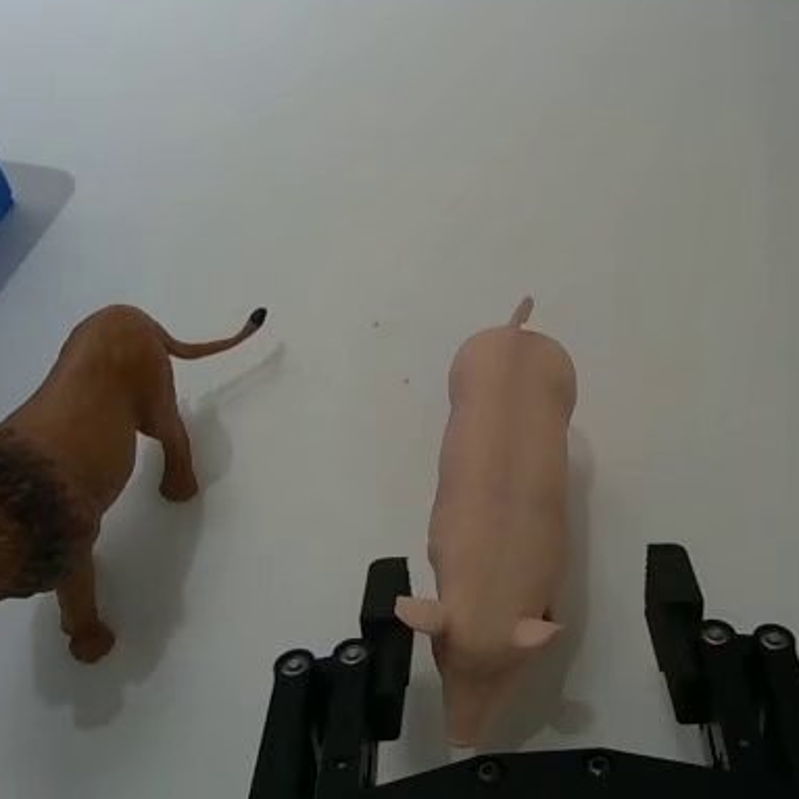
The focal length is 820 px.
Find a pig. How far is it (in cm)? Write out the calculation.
Position in the image: (503, 474)
Opposite edges: (432, 508), (566, 538)
Size in pixels = √((566 - 432)² + (538 - 508)²) = 137 px
True size ≈ 2.9 cm
Distance from the camera = focal length × true size / size in pixels = 820 × 2.9 / 137 = 17.4 cm
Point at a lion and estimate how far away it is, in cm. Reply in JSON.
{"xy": [21, 474], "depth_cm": 14.7}
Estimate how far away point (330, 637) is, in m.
0.189
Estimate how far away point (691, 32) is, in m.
0.373
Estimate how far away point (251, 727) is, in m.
0.176
